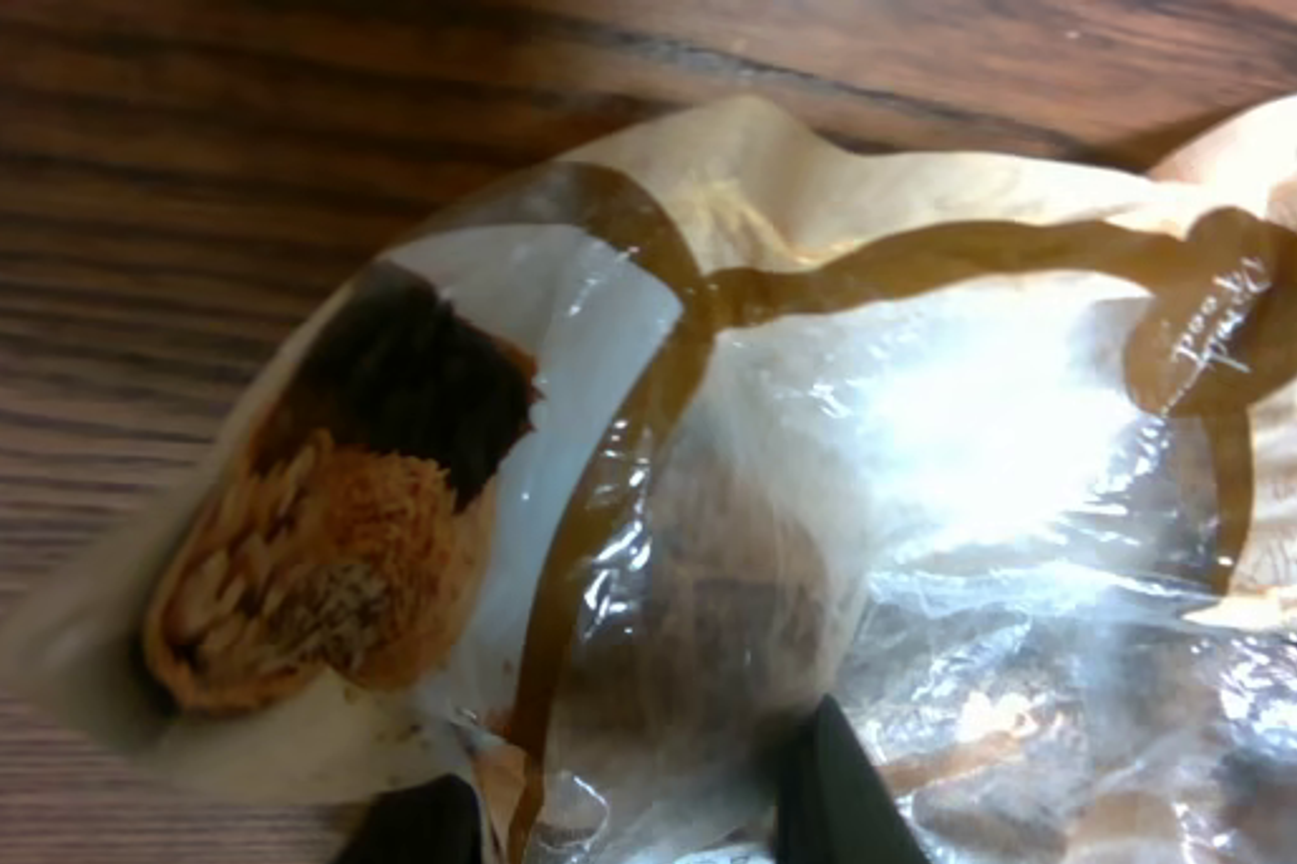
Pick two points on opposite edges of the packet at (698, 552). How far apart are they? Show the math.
Physical span ≈ 7.2 cm
Opposite edges: (698, 109), (698, 850)
Span in pixels = 850 − 109 = 741 px
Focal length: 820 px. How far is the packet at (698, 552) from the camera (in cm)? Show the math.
Distance = focal length × physical span / span in pixels = 820 × 7.2 / 741 = 8.0 cm
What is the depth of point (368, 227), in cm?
8.1
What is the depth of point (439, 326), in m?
0.071
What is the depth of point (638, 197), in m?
0.074
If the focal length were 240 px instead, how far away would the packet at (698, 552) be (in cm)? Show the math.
Distance = focal length × physical span / span in pixels = 240 × 7.2 / 741 = 2.3 cm
